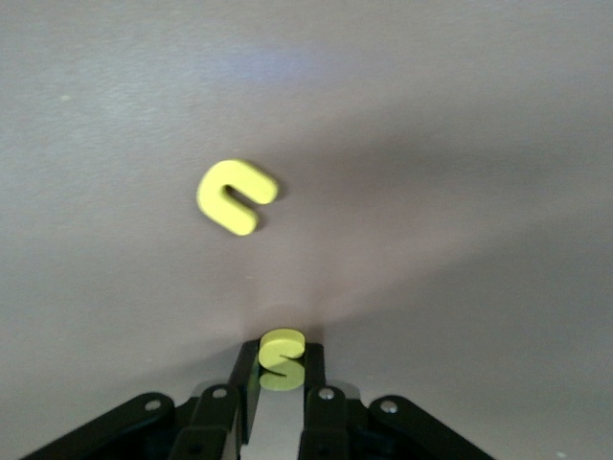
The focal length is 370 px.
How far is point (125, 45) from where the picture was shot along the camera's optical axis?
0.417 feet

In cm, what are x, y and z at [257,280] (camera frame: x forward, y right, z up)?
(15.0, -2.1, -2.0)

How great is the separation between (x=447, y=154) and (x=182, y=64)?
0.10 m

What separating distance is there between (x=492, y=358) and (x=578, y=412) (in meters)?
0.05

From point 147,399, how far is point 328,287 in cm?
7.4

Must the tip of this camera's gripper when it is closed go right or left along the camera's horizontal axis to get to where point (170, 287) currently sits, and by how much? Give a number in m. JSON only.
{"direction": "left", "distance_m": 0.046}

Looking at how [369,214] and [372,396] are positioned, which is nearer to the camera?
[369,214]

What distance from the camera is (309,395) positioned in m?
0.12

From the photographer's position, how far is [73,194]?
14.1 cm

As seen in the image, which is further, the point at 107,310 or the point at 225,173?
the point at 107,310

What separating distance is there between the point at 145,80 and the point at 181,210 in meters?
0.05

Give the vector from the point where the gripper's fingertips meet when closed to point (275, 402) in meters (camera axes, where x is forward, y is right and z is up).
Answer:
(0.002, -0.004, -0.017)

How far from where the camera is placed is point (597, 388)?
16.2 cm

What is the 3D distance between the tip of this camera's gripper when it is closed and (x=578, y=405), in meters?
0.13

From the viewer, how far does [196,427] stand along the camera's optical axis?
9.7 cm

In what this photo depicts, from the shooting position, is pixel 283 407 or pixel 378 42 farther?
pixel 283 407

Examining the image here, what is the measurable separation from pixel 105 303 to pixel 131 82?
0.290ft

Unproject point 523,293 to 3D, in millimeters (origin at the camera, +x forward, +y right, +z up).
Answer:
(150, 88, -25)

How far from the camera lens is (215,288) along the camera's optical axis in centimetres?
15.1

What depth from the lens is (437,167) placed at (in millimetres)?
137

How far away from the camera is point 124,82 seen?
130 mm

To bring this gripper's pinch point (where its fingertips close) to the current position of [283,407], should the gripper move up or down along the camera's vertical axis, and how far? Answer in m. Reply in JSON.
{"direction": "down", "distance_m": 0.020}

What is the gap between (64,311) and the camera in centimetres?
15.5

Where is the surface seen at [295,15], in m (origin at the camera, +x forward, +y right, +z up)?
(0.124, -0.004, 0.073)
